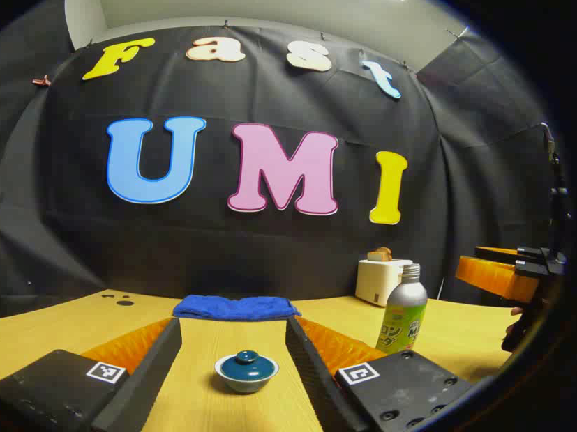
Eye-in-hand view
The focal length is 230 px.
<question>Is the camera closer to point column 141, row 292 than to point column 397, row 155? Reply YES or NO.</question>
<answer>YES.</answer>
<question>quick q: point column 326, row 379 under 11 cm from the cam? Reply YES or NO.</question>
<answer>YES.</answer>
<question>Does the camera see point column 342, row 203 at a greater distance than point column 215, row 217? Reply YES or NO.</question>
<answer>YES.</answer>
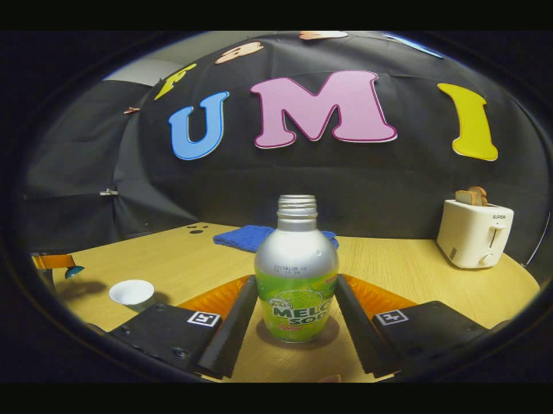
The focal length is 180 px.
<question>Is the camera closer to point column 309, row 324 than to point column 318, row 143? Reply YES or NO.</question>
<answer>YES.</answer>
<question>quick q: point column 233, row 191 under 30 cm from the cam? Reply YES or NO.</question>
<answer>NO.</answer>
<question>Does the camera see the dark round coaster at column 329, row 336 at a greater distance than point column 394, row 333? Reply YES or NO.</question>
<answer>YES.</answer>
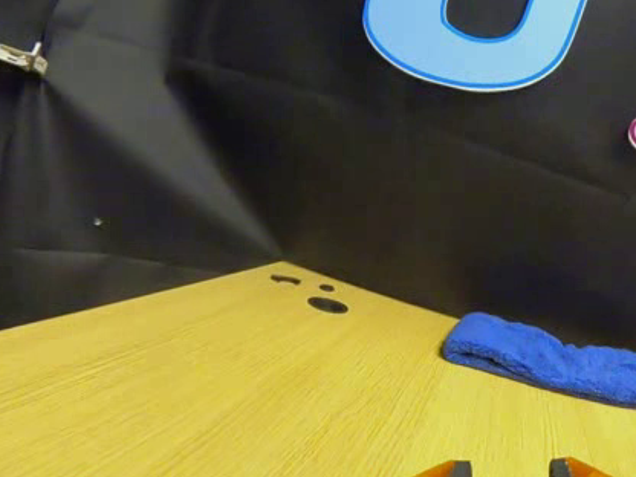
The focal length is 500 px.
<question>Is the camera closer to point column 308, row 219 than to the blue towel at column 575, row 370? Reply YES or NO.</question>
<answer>NO.</answer>
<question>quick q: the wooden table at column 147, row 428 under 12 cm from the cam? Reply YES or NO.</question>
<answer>NO.</answer>
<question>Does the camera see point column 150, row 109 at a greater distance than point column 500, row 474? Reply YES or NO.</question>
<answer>YES.</answer>
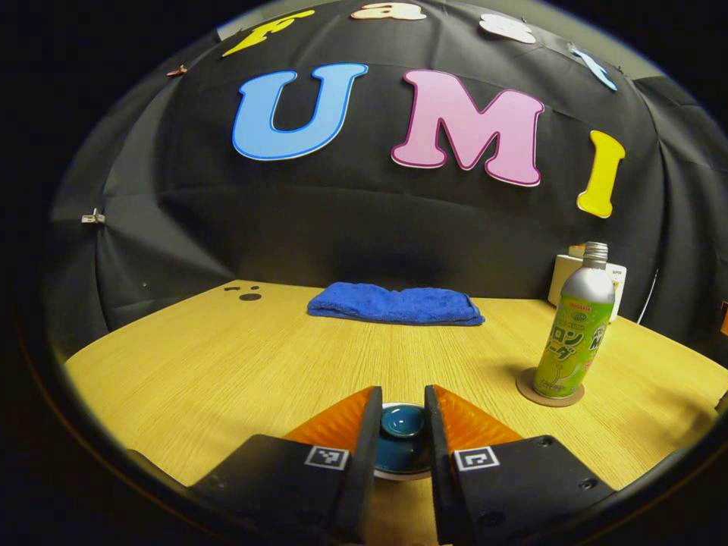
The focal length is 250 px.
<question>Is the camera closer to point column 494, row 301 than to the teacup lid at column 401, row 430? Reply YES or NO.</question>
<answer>NO.</answer>
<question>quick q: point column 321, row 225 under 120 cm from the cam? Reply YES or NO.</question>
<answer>YES.</answer>
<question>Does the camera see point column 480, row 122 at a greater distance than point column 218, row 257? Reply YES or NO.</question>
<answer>NO.</answer>
